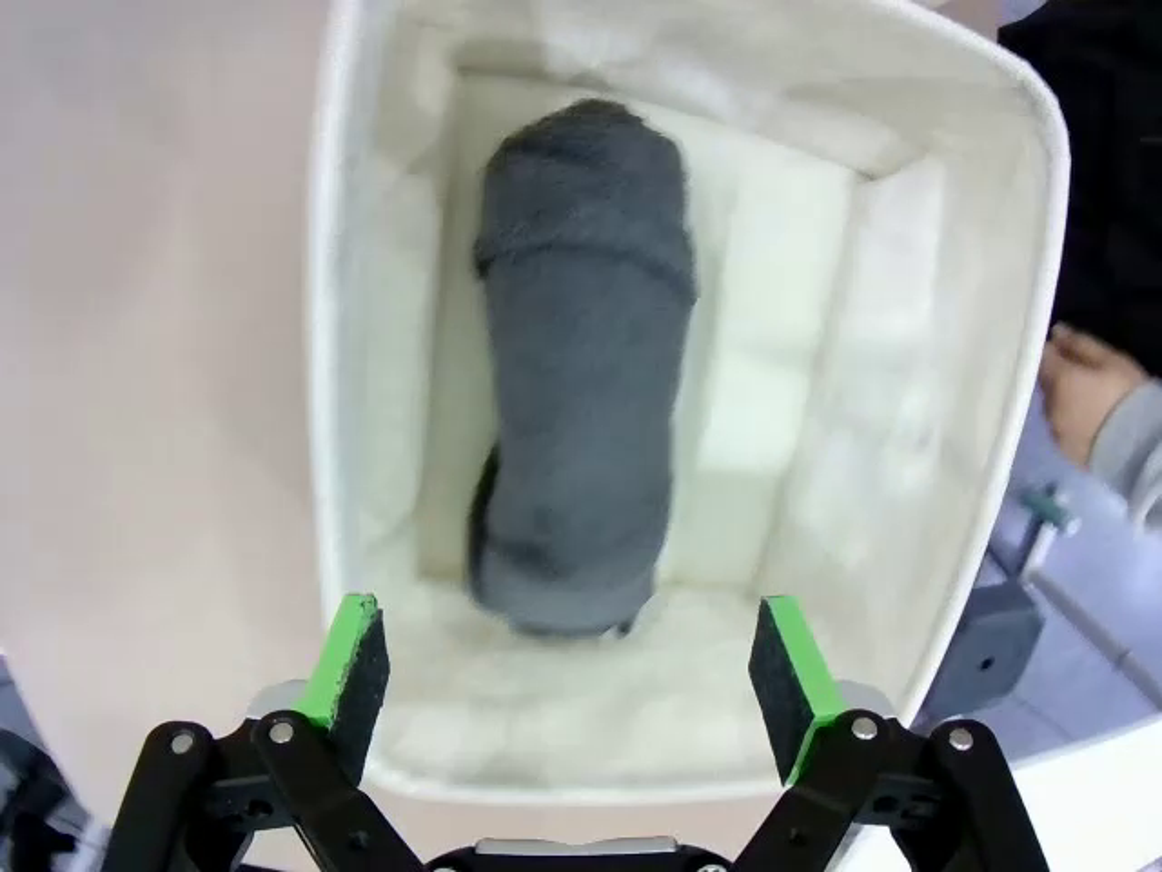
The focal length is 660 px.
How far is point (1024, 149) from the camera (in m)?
0.164
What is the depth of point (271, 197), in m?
0.246
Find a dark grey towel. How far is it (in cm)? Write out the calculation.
Location: (581, 418)
Endpoints: (492, 367), (681, 370)
Size in the image = sqrt((681 - 492)^2 + (370 - 367)^2) = 189 px
Physical size ≈ 6.8 cm
Depth = focal length * physical size / size in the image = 660 * 6.8 / 189 = 23.7 cm
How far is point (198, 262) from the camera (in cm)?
25.2
